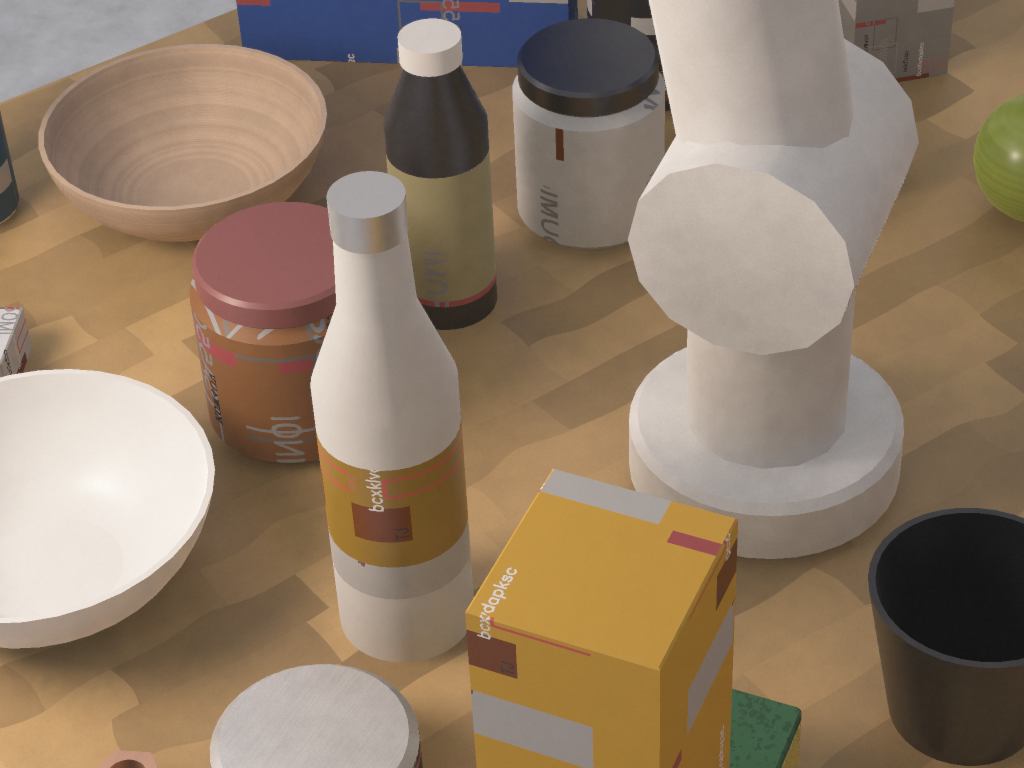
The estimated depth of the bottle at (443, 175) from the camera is 43.9 inches.
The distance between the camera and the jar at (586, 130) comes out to 45.9 inches.
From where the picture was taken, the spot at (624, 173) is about 46.7 inches away.
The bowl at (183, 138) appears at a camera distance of 51.2 inches.
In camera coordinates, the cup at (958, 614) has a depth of 38.8 inches.
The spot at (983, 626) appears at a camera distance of 38.8 inches.
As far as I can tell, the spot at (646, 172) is 47.1 inches from the camera.
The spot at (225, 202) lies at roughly 46.7 inches from the camera.
